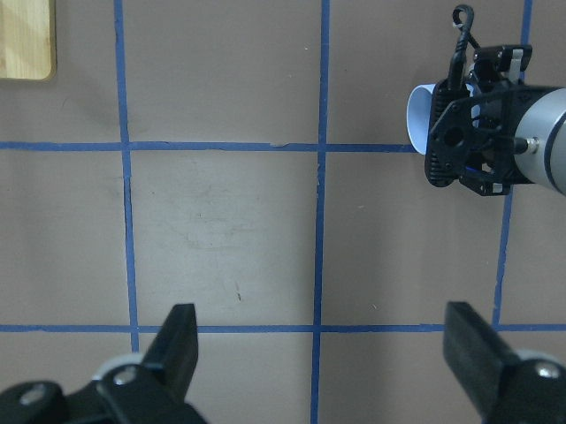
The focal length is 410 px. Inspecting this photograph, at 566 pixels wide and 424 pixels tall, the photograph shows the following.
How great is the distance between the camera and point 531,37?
490mm

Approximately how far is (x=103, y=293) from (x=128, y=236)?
0.084 meters

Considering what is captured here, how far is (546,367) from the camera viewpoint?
0.097 metres

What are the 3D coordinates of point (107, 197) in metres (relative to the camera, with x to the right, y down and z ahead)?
(-0.224, -0.016, 0.506)

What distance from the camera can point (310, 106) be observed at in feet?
1.626

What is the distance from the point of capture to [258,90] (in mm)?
491

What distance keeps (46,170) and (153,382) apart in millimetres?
487

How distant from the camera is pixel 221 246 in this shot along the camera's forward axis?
521mm

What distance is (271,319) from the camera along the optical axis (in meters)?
0.539

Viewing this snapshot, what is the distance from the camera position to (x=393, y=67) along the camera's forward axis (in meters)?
0.491

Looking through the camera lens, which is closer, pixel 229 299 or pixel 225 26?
pixel 225 26

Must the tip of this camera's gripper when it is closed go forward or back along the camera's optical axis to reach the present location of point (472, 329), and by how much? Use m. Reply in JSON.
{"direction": "back", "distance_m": 0.038}

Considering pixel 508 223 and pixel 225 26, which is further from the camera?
pixel 508 223

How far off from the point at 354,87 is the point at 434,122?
0.554ft

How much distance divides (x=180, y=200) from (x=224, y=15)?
0.730 feet

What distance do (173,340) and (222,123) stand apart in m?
0.406

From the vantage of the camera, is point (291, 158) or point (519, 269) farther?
point (519, 269)

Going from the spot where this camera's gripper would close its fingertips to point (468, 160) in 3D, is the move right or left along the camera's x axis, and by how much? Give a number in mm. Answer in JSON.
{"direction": "right", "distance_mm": 131}

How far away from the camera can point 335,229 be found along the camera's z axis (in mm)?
521

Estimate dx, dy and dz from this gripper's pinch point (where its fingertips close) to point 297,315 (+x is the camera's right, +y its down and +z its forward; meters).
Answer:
(-0.002, 0.099, 0.380)

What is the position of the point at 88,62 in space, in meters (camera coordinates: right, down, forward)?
(-0.234, -0.173, 0.480)

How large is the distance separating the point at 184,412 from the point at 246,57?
0.461m

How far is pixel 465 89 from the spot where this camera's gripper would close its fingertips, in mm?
269

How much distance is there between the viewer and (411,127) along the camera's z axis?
483 mm

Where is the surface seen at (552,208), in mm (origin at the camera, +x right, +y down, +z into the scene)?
(334, -2, 526)
